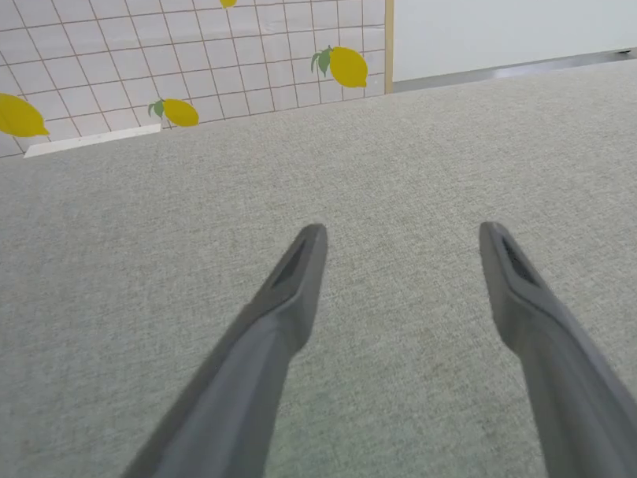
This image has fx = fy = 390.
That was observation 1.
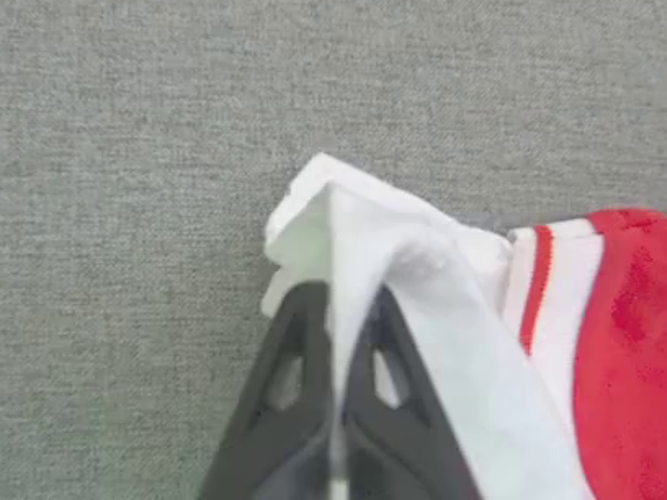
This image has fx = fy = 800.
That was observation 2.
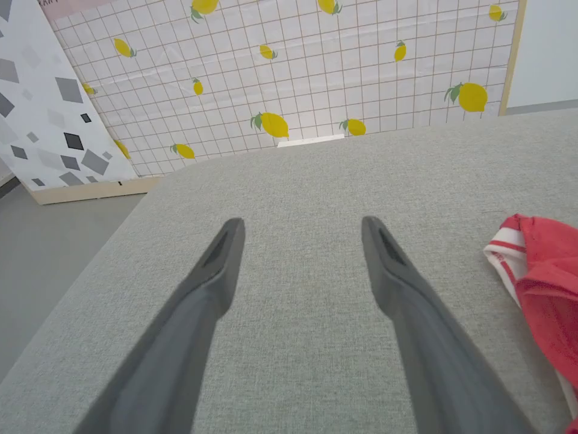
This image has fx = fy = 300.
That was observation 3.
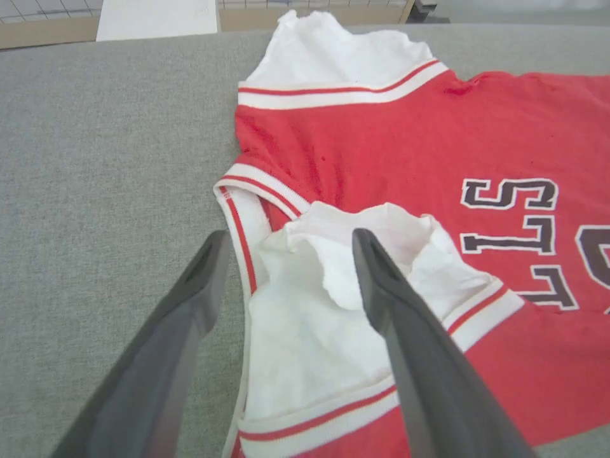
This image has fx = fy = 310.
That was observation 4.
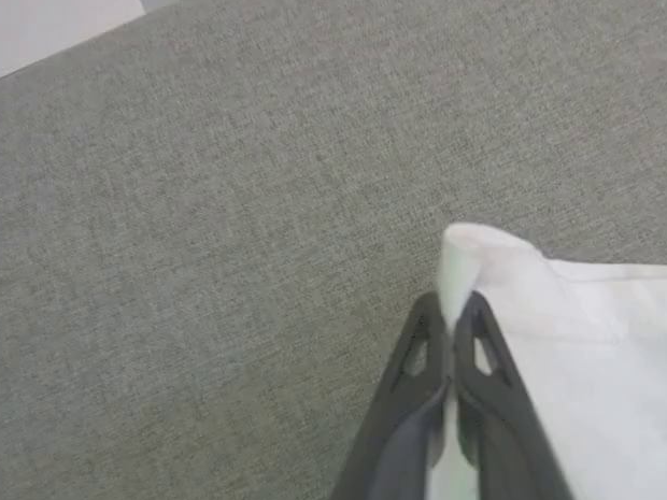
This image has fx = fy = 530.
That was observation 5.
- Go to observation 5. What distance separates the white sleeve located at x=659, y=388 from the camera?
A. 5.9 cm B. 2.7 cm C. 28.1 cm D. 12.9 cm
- D
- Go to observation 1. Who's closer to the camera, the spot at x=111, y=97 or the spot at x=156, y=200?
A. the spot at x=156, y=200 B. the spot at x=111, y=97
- A
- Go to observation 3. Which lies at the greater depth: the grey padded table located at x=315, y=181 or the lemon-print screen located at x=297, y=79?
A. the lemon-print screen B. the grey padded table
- A
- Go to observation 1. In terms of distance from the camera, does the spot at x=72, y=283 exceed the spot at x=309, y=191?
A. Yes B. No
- B
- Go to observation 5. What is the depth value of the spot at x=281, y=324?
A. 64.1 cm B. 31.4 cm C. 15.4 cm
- C
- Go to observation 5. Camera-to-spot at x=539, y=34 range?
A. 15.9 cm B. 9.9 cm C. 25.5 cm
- A
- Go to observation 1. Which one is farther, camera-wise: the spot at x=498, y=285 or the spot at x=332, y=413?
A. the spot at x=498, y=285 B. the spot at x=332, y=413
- B
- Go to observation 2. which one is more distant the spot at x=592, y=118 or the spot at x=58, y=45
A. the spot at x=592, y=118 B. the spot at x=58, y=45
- A
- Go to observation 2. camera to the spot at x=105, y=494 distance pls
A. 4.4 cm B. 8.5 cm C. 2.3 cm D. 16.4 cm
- D
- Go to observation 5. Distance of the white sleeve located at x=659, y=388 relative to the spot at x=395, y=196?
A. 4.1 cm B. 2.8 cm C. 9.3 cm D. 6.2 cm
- C
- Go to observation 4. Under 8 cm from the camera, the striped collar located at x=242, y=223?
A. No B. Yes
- A
